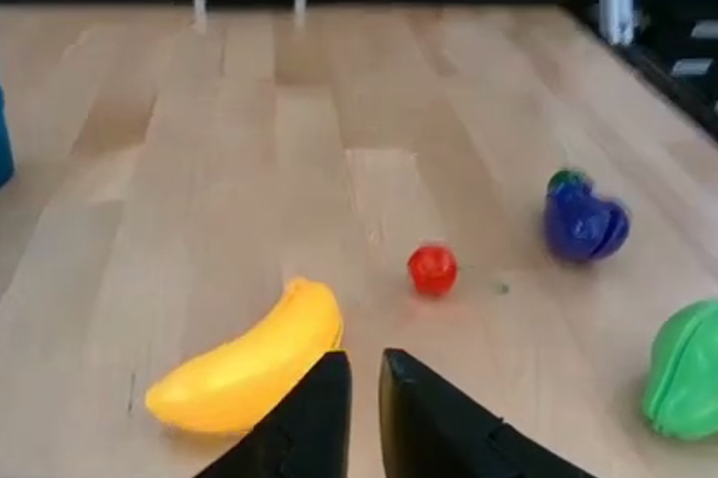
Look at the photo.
Width across the red cherry near (x=434, y=266), please. Answer: around 0.023 m
In this picture, how far from the camera is the red cherry near (x=434, y=266)? Answer: around 0.276 m
